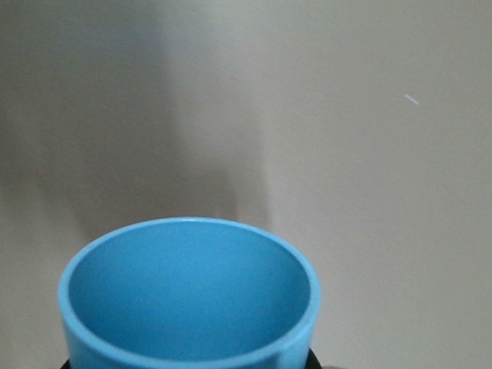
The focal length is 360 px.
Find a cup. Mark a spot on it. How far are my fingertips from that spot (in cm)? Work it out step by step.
Where the fingertips would meet: pixel (196, 339), depth ≈ 16.4 cm
Cup: pixel (190, 312), depth ≈ 15.5 cm
Ahead = object depth - fingertip depth = 15.5 - 16.4 = -0.9 cm
Right of the fingertips ≈ -0.2 cm
Down from the fingertips ≈ -1.5 cm
Total distance = √(ahead² + right² + down²) = √((-0.9)² + (-0.2)² + (-1.5)²) = 1.8 cm
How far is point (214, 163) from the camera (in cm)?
20.3
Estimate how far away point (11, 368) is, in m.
0.204
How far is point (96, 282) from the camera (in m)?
0.128
